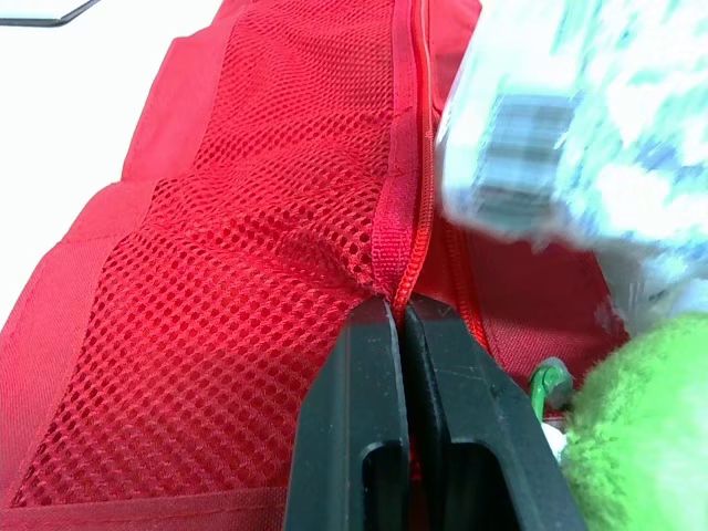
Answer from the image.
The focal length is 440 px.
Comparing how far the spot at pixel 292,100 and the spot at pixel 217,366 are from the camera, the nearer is the spot at pixel 217,366.
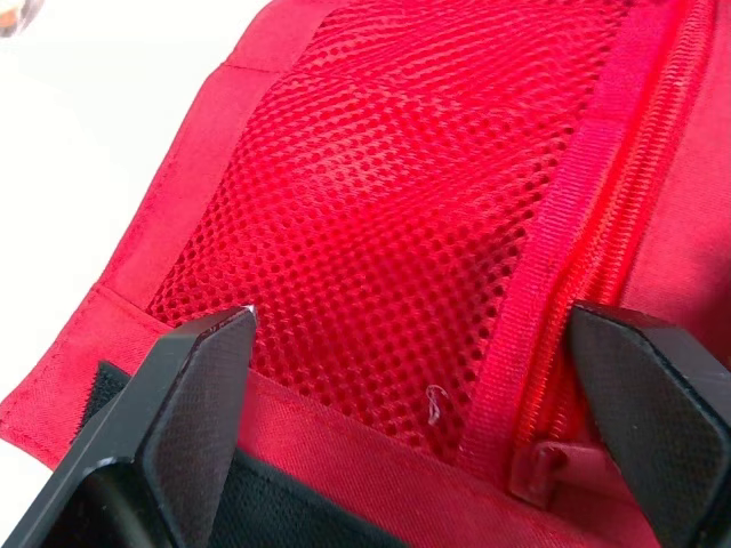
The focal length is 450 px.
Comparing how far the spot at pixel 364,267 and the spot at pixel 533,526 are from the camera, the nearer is the spot at pixel 533,526.
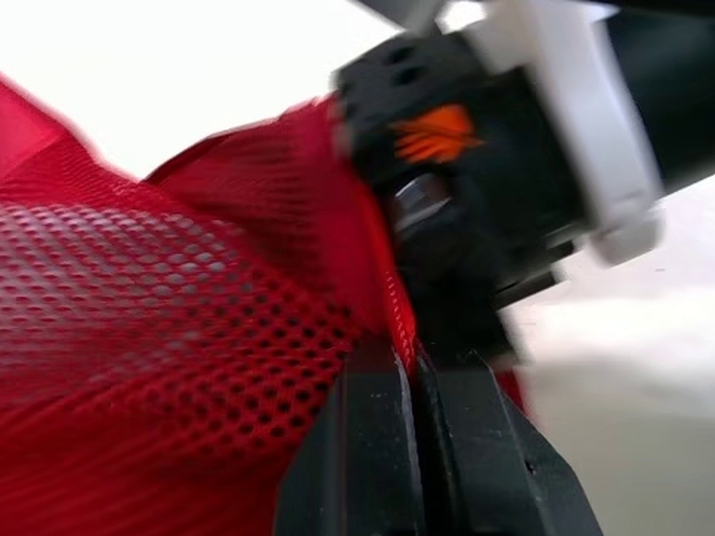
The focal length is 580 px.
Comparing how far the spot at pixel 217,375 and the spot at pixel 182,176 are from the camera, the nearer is the spot at pixel 217,375.
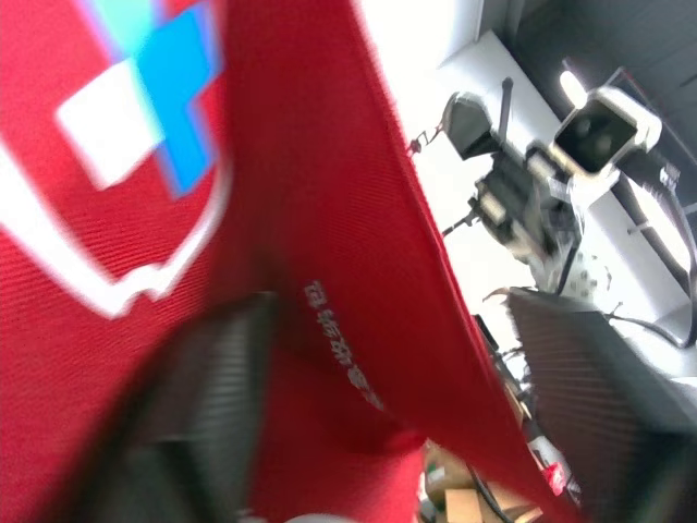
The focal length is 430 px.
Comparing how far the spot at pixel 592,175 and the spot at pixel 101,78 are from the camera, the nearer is the spot at pixel 101,78.
